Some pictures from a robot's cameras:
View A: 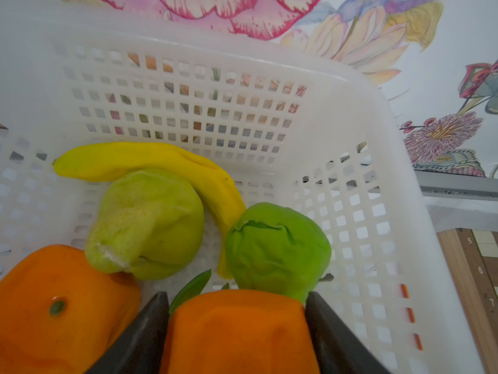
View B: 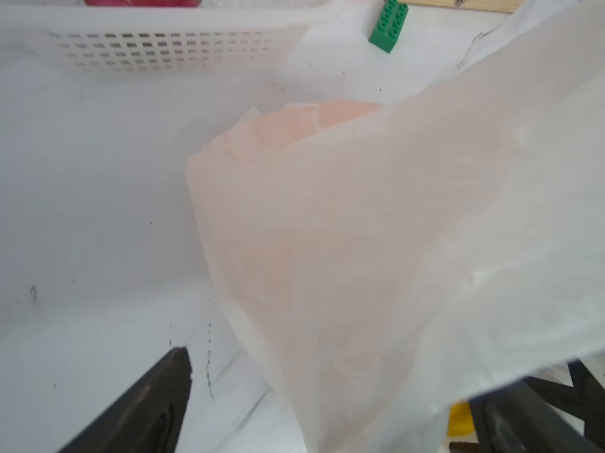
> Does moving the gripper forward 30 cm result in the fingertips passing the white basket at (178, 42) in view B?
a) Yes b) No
a
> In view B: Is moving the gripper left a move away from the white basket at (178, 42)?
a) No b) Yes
a
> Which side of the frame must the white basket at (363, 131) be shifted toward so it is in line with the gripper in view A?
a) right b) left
b
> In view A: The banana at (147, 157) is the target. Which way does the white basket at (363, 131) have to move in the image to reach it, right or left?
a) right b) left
b
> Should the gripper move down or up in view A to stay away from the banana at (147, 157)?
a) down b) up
a
